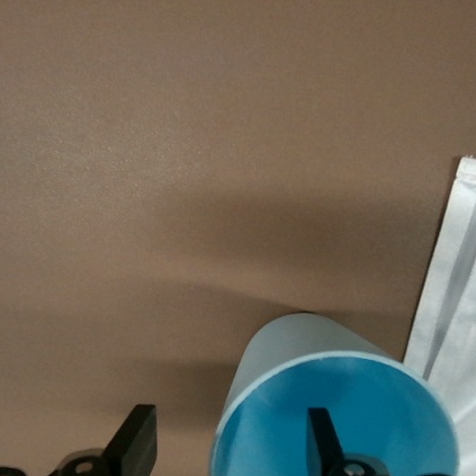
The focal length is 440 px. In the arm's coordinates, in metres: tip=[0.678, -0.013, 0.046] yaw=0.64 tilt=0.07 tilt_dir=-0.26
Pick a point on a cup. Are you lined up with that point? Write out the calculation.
Cup: pixel (389, 422)
Where the gripper would land: (230, 439)
Gap right in the picture: about 0.063 m
Gap up in the picture: about 0.002 m
Picture right, in the arm's axes = (cos(yaw), sin(yaw)) = (cos(0.64), sin(0.64)) = (0.802, 0.597)
Picture up, in the arm's axes = (-sin(yaw), cos(yaw)) = (-0.597, 0.802)
Move = gap right * picture right + gap up * picture up = 0.063 * (0.802, 0.597) + 0.002 * (-0.597, 0.802) = (0.049, 0.039) m
Target = tip + move = (0.678, -0.013) + (0.049, 0.039) = (0.727, 0.026) m
Distance to move = sqrt(0.049^2 + 0.039^2) = 0.063 m
Lined up (within 0.02 m)? 0.063 >= 0.02, so no
